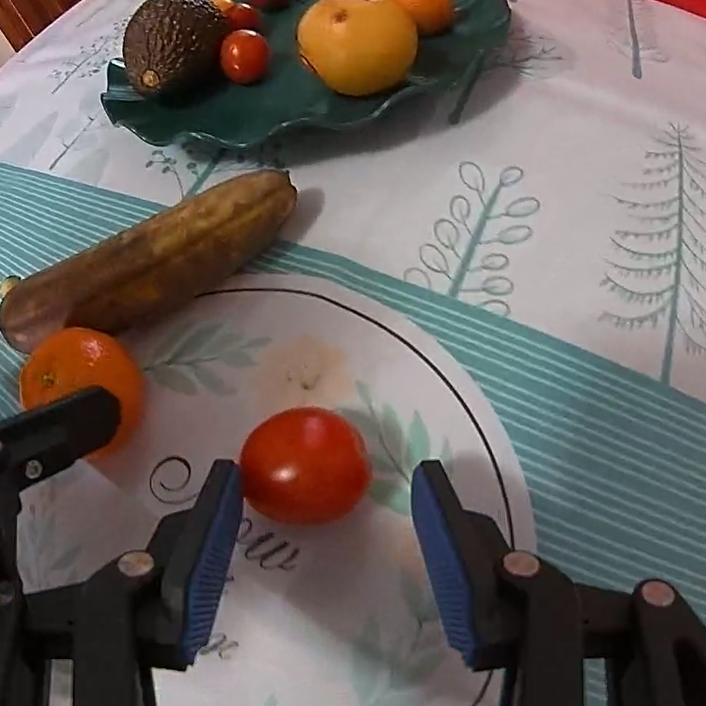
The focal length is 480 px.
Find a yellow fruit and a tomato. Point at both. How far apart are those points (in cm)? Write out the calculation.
Yellow fruit: at (356, 39), depth ≈ 17.0 cm
Tomato: at (305, 460), depth ≈ 11.5 cm
Difference across the image ≈ 15.7 cm
Depth difference = 17.0 - 11.5 = 5.5 cm
Distance = √(difference across the image² + depth difference²) = √(15.7² + 5.5²) = 16.6 cm
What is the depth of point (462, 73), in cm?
17.6
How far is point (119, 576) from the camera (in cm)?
7.0
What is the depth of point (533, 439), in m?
0.134
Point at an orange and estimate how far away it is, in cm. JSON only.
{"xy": [426, 1], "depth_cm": 20.3}
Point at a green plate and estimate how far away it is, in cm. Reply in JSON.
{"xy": [222, 114], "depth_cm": 22.4}
